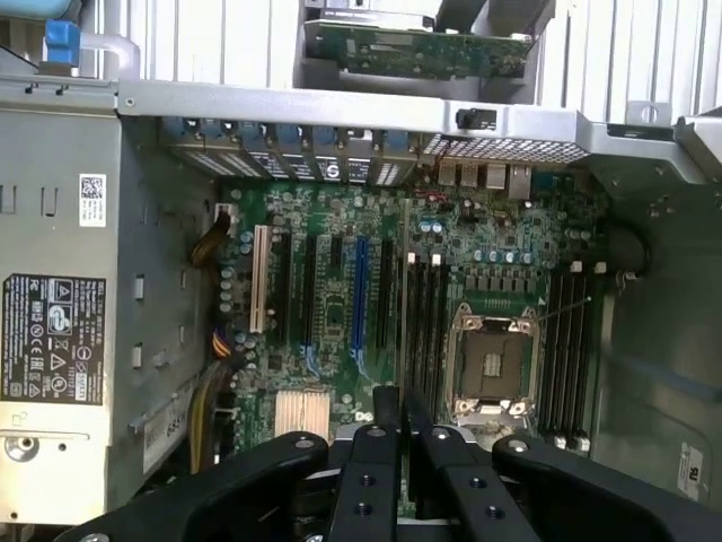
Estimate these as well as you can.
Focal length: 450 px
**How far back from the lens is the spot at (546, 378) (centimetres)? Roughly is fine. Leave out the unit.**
38

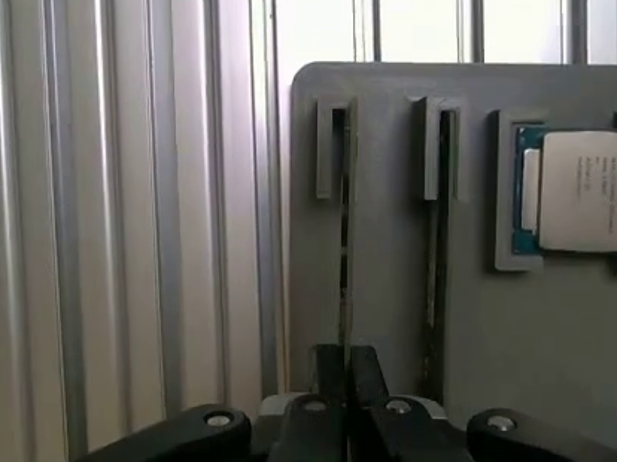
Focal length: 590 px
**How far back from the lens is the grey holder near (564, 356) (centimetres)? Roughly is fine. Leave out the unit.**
23

